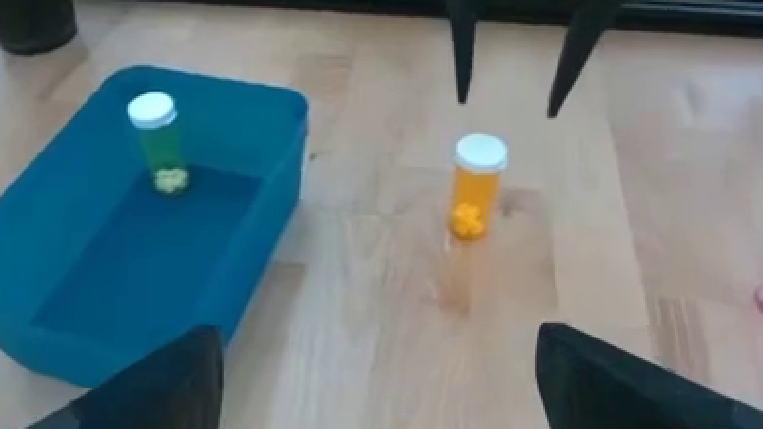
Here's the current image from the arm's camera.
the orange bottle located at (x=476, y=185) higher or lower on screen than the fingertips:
higher
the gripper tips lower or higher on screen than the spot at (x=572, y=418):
higher
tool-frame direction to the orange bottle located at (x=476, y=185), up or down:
down
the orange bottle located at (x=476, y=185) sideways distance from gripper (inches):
right by 2.8
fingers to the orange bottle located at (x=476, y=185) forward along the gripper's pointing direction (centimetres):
23.7
